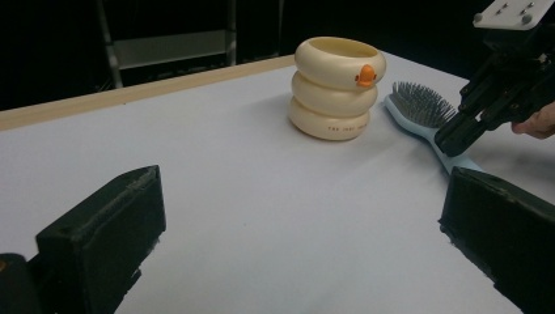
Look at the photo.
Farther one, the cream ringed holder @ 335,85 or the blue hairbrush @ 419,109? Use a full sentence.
Looking at the cream ringed holder @ 335,85 and the blue hairbrush @ 419,109, the one further back is the blue hairbrush.

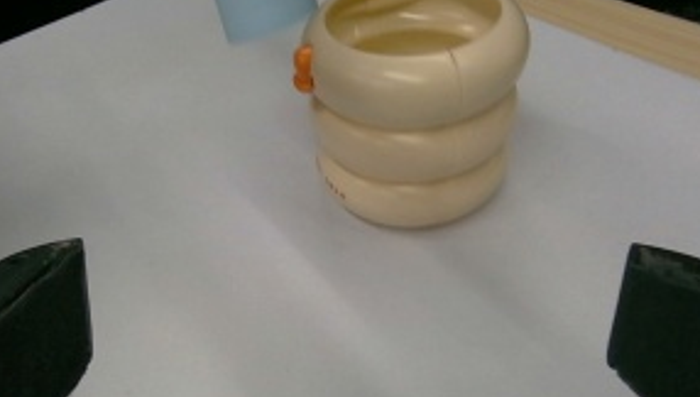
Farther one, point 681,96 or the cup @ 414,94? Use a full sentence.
Looking at point 681,96 and the cup @ 414,94, the one further back is point 681,96.

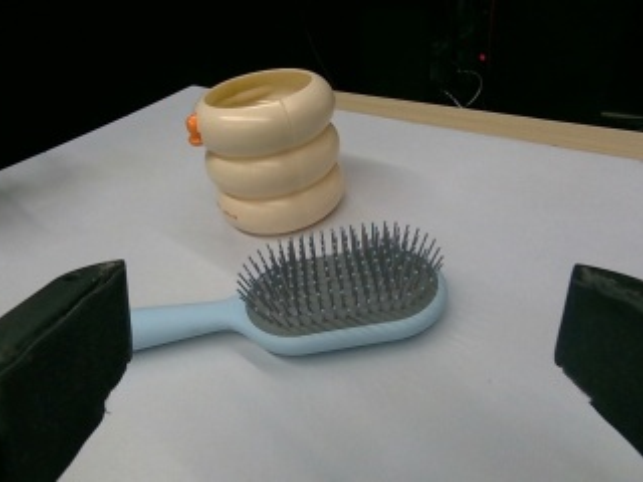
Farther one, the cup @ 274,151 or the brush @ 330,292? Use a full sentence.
Looking at the cup @ 274,151 and the brush @ 330,292, the one further back is the cup.

